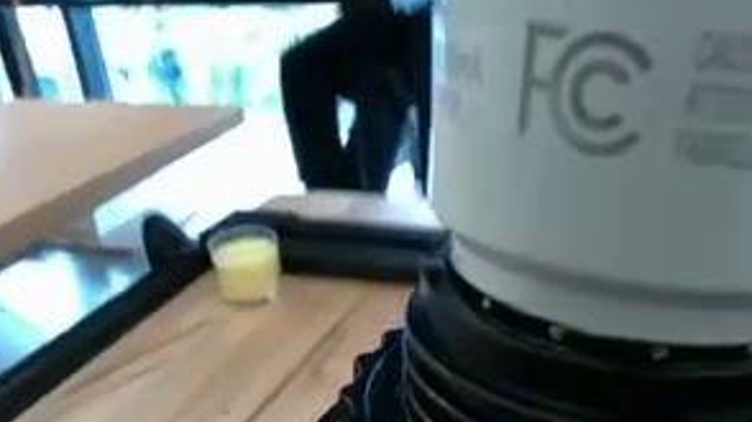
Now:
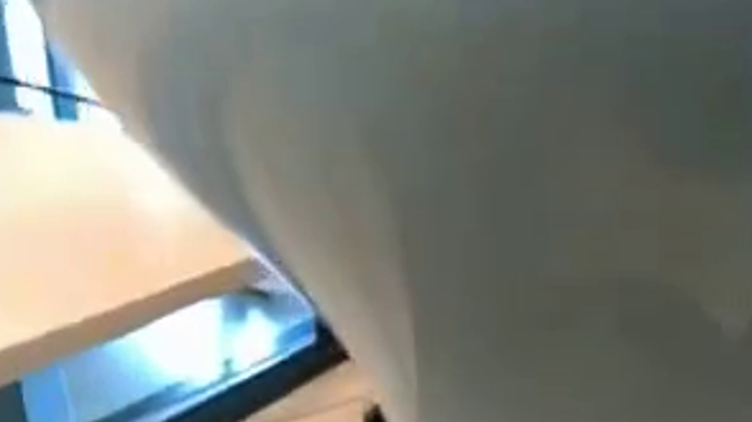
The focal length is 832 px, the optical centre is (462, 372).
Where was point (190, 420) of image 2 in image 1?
[16, 385]
